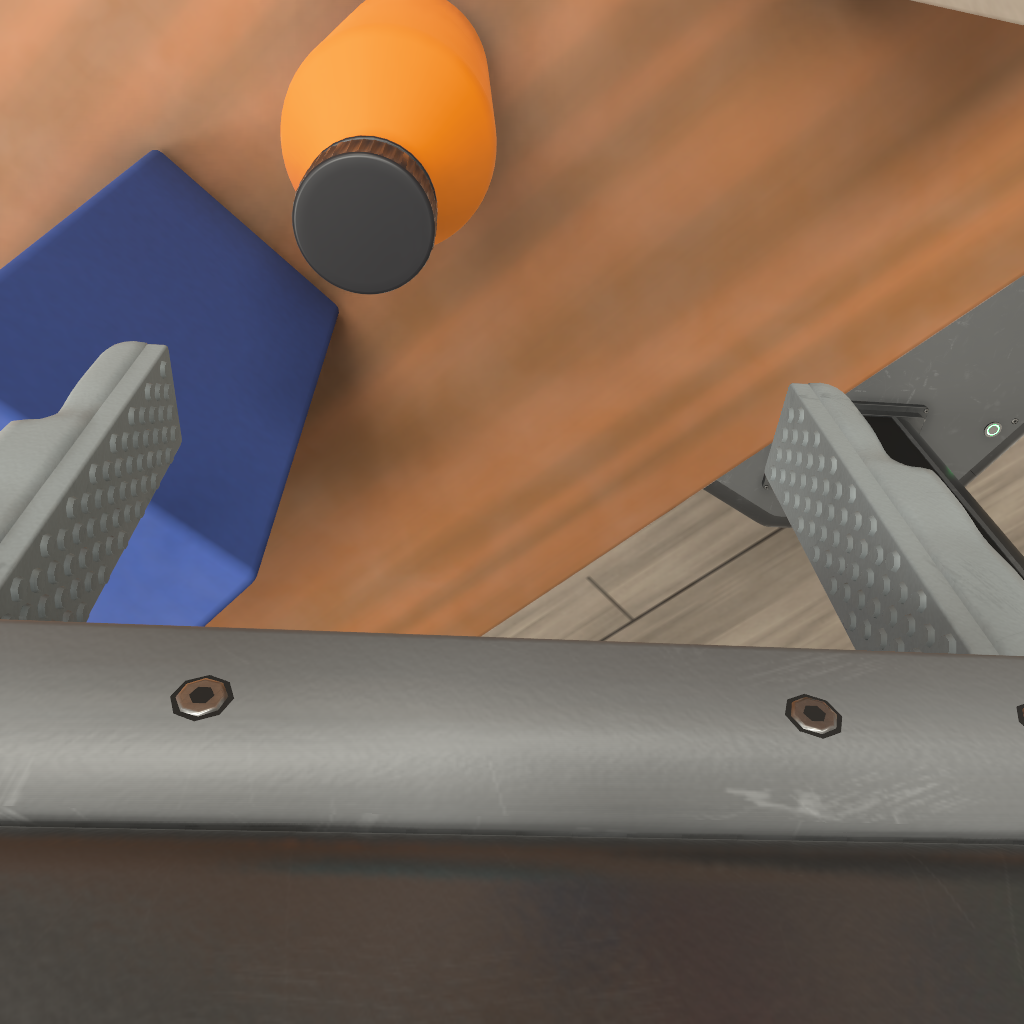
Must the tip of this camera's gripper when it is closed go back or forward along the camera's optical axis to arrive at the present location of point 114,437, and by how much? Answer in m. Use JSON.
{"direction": "back", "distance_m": 0.034}

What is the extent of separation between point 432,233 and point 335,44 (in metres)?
0.09

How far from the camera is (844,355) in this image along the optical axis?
475 mm

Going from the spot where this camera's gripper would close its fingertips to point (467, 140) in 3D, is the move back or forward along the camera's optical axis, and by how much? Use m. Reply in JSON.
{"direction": "forward", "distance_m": 0.092}

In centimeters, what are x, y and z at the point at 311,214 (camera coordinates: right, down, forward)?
(-4.7, -7.0, 20.5)

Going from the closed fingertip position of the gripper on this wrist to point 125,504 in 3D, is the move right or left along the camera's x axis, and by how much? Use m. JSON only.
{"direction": "left", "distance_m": 0.055}

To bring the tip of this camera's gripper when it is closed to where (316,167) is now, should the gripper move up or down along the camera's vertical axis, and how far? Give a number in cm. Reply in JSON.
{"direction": "up", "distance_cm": 6.0}

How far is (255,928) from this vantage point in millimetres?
54

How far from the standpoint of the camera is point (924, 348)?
1.05 meters

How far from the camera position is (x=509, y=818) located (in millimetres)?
63

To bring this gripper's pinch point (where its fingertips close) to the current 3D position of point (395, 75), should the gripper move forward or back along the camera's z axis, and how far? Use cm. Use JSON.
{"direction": "forward", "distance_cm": 7.9}

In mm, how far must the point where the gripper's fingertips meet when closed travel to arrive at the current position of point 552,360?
314

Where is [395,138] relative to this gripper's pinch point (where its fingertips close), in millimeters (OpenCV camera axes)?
(-25, -78, 64)

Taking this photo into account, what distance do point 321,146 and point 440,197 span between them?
0.03m

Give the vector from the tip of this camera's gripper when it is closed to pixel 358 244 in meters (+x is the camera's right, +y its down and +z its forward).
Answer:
(-0.032, -0.045, 0.047)

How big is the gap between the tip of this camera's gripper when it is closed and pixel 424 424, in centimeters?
33.0

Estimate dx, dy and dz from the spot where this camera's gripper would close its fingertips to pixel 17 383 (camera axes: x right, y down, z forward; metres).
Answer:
(-0.131, -0.017, 0.078)

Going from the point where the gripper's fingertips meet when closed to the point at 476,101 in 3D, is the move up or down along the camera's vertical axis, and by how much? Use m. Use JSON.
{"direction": "up", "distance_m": 0.104}

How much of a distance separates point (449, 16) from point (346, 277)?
0.560 feet

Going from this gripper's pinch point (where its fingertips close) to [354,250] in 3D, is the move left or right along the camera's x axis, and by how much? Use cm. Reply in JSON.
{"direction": "left", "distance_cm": 3.3}
